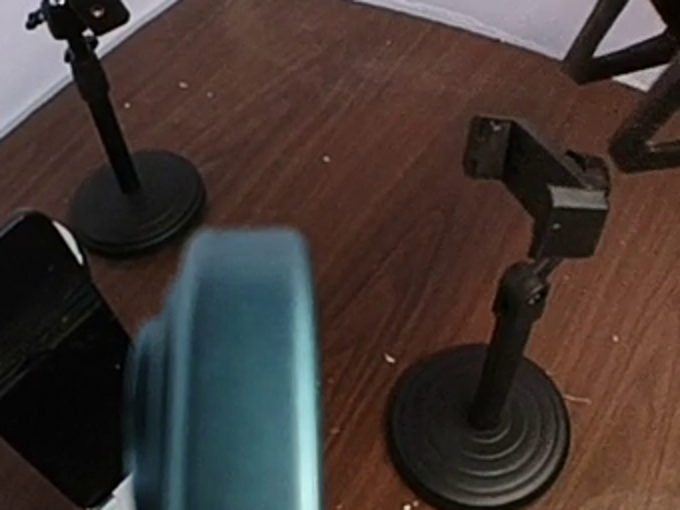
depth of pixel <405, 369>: 427 millimetres
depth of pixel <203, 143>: 581 millimetres
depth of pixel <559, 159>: 229 millimetres
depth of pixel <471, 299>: 460 millimetres
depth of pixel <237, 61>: 663 millimetres
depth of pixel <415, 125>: 582 millimetres
